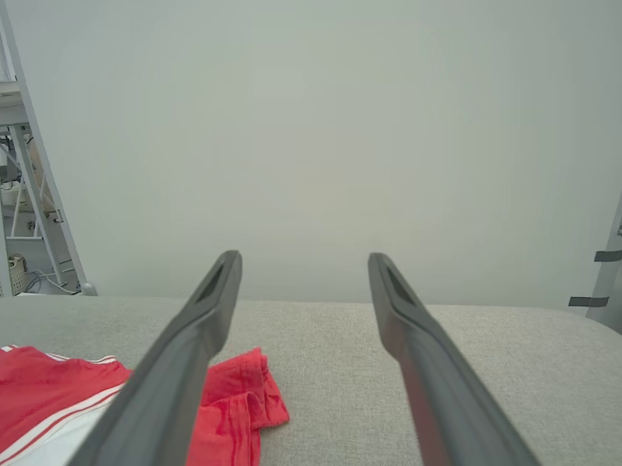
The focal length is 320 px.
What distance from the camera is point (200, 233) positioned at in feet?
2.337

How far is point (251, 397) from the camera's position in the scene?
0.842 ft

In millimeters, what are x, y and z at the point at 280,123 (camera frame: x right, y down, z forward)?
(-56, -204, 589)

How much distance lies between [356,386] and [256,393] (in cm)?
10.8

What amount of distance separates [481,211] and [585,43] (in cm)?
28.4

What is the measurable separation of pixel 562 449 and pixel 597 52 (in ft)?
1.744

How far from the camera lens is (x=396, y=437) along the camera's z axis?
268mm

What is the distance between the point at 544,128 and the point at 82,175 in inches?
37.06

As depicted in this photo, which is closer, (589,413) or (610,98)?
(589,413)

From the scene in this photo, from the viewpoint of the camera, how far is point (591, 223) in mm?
553

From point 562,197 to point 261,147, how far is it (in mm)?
535

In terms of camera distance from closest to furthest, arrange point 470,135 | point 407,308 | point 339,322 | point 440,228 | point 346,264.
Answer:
1. point 407,308
2. point 339,322
3. point 470,135
4. point 440,228
5. point 346,264

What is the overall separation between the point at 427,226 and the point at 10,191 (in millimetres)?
3027

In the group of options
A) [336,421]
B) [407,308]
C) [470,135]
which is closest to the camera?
[407,308]

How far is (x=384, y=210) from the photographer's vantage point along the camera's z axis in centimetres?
61.2

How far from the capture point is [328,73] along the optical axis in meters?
0.543

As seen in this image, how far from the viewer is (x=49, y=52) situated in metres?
0.628

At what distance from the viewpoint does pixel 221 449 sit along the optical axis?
224mm

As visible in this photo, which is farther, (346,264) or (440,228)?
(346,264)

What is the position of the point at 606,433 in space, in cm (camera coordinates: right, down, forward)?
(25.2, 17.1, 26.8)

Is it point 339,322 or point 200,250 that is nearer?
point 339,322

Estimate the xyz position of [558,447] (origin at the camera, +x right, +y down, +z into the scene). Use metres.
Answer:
(0.200, 0.174, 0.256)

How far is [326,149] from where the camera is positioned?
591 mm
